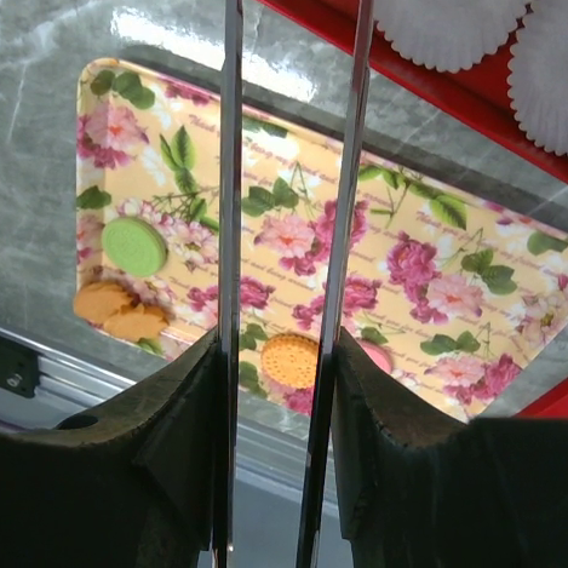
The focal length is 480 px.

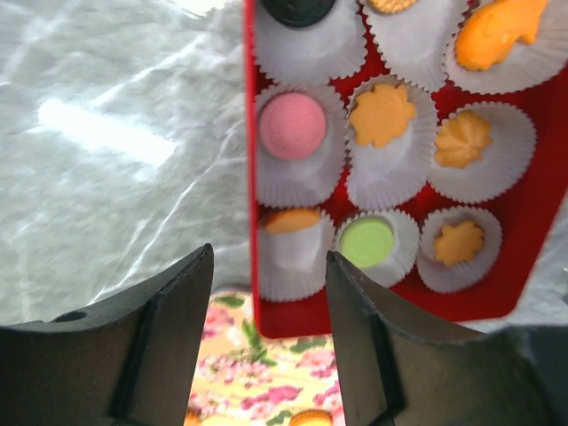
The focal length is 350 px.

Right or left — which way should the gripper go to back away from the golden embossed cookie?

left

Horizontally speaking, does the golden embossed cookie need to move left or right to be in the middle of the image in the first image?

right

